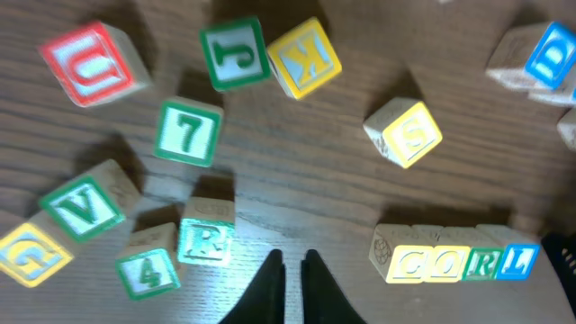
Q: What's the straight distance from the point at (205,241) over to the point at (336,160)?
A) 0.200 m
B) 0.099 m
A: B
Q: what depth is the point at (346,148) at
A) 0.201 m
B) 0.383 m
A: A
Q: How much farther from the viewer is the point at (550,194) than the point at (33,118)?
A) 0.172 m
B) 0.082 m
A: B
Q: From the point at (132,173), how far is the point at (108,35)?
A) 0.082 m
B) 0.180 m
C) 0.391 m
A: A
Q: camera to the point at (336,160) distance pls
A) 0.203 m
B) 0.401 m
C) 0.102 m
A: A
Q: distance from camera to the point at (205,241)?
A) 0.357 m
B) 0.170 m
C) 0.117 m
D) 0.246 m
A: B
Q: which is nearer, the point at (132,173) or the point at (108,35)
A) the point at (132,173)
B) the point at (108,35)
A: B
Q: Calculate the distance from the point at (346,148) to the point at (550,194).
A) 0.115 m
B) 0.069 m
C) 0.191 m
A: C
